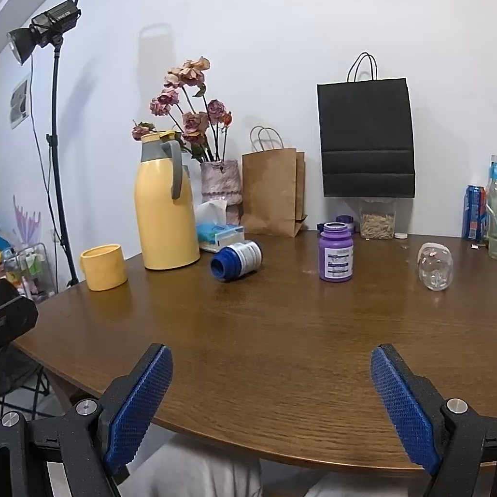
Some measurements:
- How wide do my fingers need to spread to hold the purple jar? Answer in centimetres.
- 6.0 centimeters
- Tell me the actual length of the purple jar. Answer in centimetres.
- 10.5 centimeters
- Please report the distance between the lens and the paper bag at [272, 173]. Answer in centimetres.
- 87.2 centimeters
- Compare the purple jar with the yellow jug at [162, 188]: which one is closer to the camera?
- the purple jar
